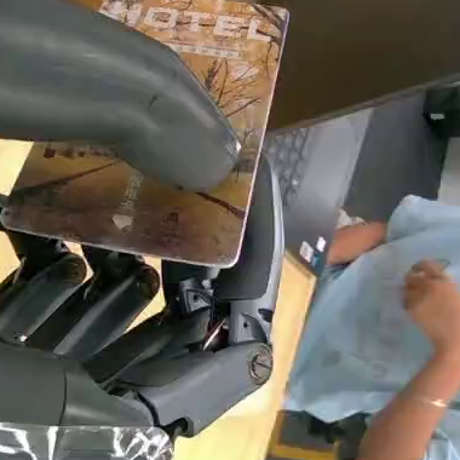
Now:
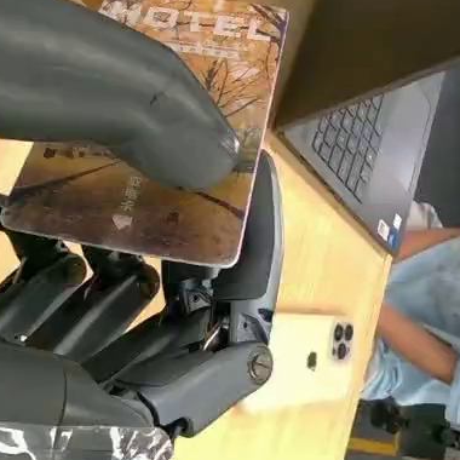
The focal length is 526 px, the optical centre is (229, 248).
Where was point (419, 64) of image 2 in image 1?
[324, 106]
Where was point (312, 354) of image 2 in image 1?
hidden
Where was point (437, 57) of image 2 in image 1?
[339, 102]
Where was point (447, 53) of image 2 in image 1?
[347, 99]
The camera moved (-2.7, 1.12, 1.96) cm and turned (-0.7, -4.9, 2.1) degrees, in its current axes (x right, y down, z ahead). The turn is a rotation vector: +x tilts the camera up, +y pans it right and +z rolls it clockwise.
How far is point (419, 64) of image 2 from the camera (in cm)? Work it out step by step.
In image 1: (324, 106)
Lens distortion: small
Without the rotation = (324, 106) rotated by (0.7, 4.9, -2.1) degrees = (366, 92)
Disparity in x = 366 − 419 = -53 px
Pixels from centre = 366 − 229 = 137 px
Depth = (focal length × move right − pixels from centre × move ahead) / disparity = (526 × (-2.7) − 137 × 1.96) / (-53) = (-1420.2 − 268.52) / (-53) = -1688.72 / (-53) = 31.9 cm
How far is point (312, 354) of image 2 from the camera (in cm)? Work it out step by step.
In image 1: hidden, so can't triangulate
Depth ≈ 45.7 cm
